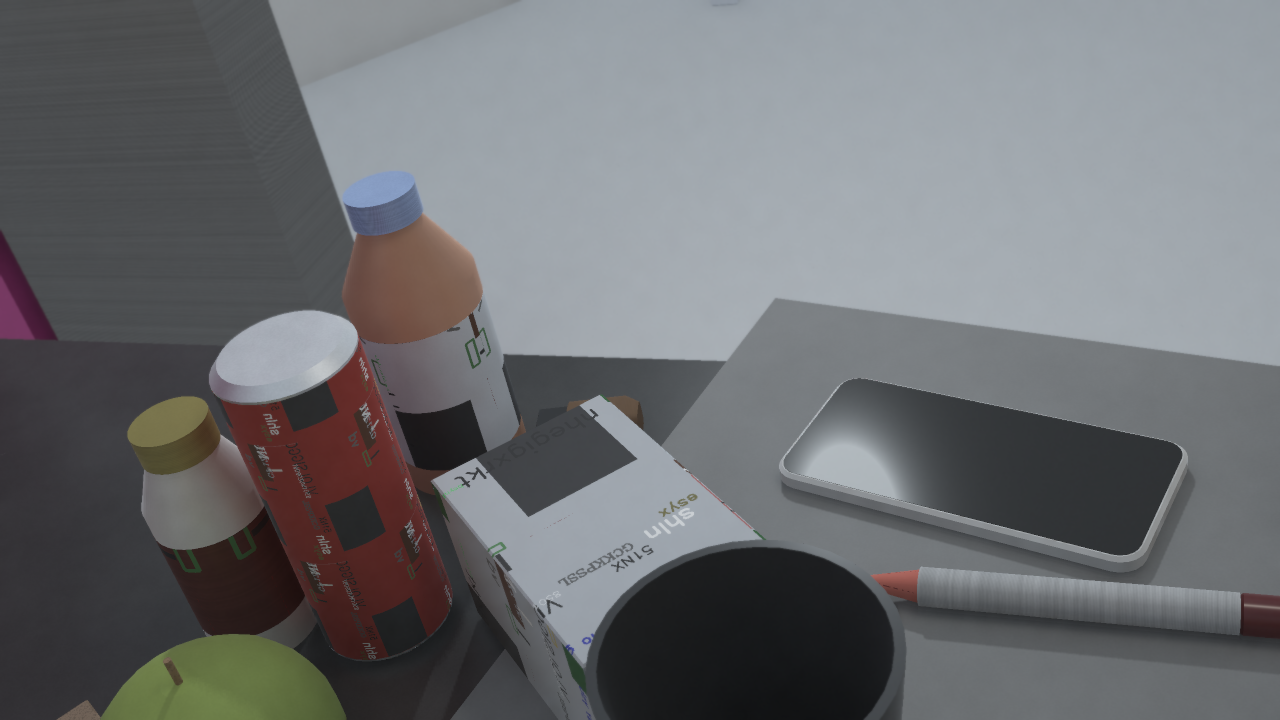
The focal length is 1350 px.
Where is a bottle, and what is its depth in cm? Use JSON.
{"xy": [215, 526], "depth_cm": 49.8}
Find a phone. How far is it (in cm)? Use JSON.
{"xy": [990, 472], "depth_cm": 53.2}
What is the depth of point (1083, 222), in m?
2.290
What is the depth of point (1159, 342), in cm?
198.6
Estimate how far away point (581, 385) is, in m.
0.652
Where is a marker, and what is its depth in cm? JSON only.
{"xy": [1089, 600], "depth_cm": 46.4}
